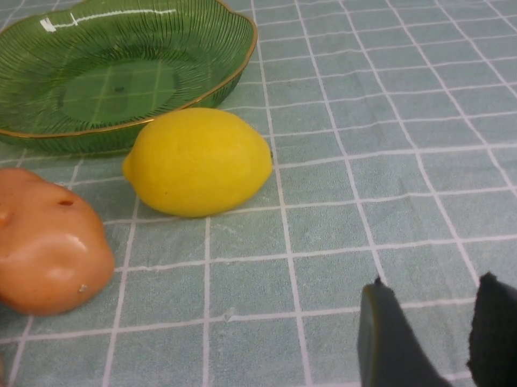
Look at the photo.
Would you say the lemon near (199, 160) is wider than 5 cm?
yes

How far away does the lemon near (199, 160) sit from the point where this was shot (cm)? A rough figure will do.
27 cm

